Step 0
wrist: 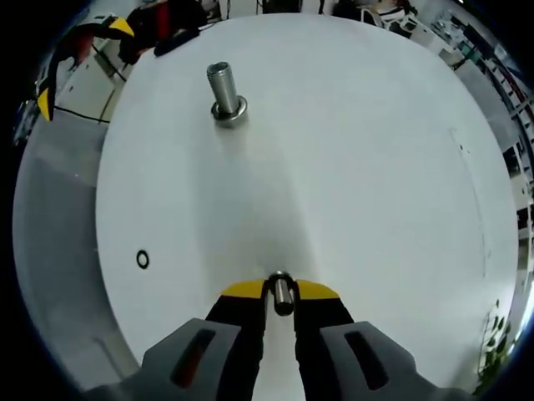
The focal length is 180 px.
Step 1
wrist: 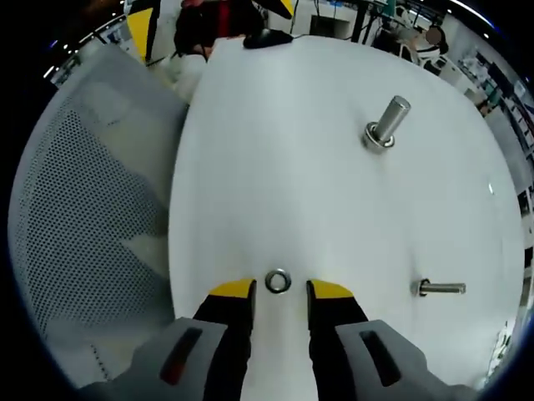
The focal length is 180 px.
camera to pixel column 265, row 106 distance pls 181 mm
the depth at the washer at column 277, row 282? 122 mm
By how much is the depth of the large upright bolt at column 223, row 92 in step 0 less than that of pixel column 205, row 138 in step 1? 47 mm
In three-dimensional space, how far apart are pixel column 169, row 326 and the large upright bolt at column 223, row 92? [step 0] 219 mm
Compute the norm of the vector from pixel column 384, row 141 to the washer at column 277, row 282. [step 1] 162 mm
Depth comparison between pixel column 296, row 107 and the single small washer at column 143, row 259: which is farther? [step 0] pixel column 296, row 107
